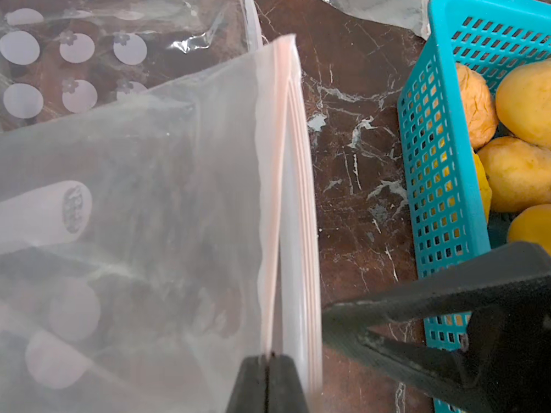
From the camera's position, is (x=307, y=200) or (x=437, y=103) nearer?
(x=307, y=200)

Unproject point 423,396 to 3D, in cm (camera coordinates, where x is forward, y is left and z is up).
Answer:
(30.5, -11.5, -13.6)

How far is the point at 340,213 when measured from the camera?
12.63 inches

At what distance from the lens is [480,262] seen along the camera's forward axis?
138mm

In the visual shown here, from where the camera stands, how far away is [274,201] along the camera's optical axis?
0.329 ft

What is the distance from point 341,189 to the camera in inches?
12.85

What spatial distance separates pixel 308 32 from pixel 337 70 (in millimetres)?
47

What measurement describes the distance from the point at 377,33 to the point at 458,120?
0.585 ft

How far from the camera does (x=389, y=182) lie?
0.342 metres

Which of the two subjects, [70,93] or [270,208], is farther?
[70,93]

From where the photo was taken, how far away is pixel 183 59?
302 millimetres

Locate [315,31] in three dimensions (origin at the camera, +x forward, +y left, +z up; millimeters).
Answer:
(360, -41, 168)

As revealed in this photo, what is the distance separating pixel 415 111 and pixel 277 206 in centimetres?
26.5

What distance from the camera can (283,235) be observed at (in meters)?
0.104

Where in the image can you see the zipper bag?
(85,239)

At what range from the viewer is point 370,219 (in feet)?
1.075

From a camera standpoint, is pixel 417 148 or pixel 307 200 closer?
pixel 307 200

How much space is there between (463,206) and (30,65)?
1.064ft
